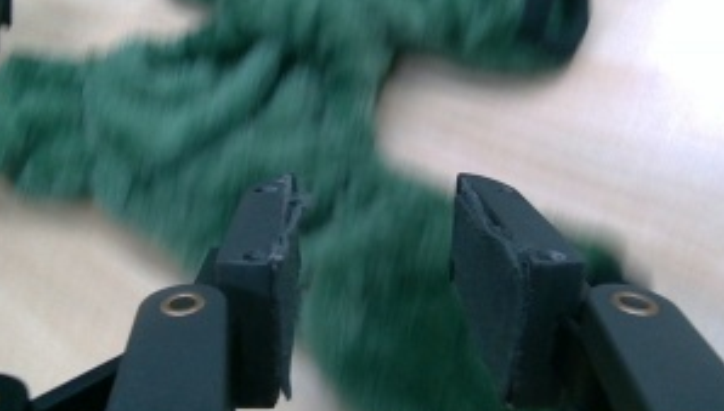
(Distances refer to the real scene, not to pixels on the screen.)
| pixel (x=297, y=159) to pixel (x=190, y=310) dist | 11 cm |
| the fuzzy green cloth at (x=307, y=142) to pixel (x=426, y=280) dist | 7 cm |
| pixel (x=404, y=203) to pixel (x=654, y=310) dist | 8 cm |
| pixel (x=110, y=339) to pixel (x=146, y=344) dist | 11 cm |
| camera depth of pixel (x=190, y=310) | 7 cm |
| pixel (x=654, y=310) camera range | 7 cm |
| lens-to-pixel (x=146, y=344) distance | 6 cm |
